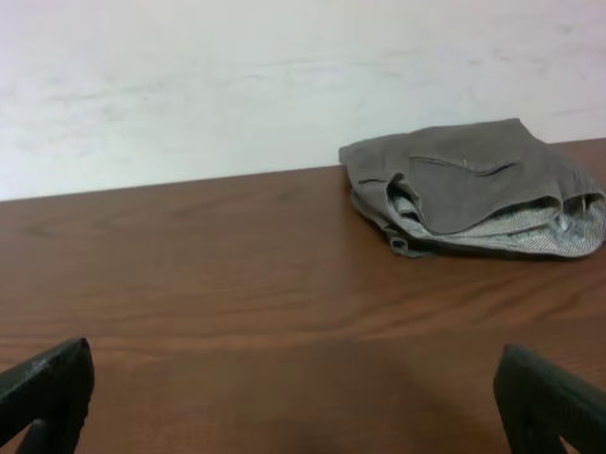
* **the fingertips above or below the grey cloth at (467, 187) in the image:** below
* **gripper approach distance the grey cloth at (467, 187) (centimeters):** 34.4
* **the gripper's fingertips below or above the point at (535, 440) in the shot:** above
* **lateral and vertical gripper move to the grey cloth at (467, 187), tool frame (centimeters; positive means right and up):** 18.3, -7.3
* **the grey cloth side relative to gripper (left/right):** right
